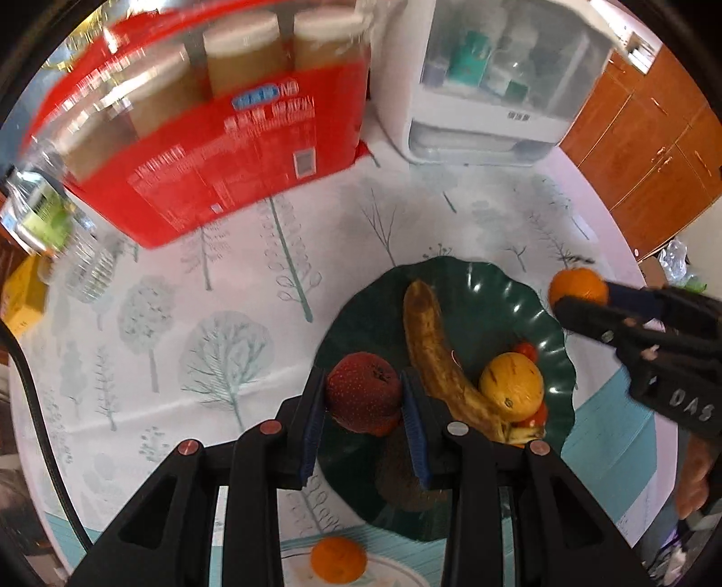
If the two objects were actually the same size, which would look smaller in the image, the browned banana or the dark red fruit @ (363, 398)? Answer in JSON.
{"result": "the browned banana"}
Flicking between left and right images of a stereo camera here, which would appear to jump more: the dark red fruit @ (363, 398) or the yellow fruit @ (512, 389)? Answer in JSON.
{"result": "the dark red fruit"}
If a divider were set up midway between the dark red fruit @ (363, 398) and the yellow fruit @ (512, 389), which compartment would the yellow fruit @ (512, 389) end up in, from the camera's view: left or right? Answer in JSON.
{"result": "right"}
